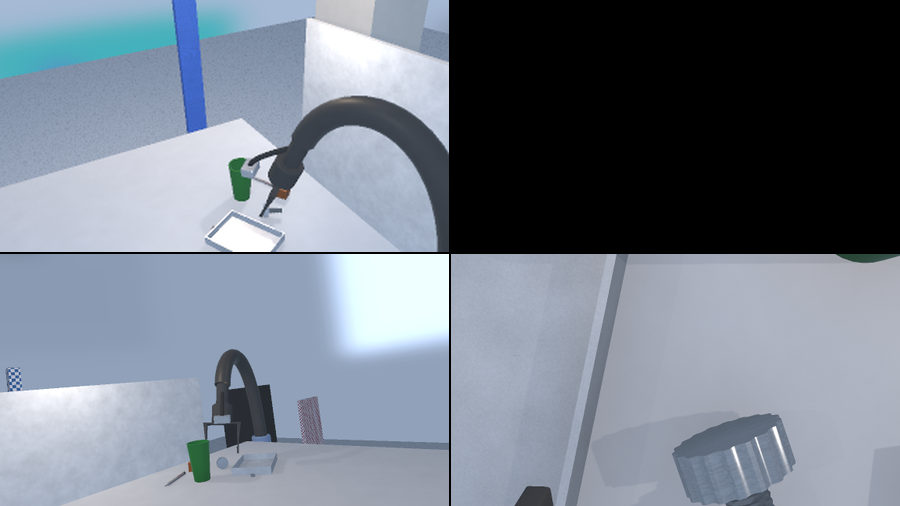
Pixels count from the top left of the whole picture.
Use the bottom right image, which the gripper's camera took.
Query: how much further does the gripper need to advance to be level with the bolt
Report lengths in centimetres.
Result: 1.4 cm along the approach axis.
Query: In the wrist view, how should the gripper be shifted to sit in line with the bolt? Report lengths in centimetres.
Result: I'd say 0.2 cm to the left and 0.2 cm up.
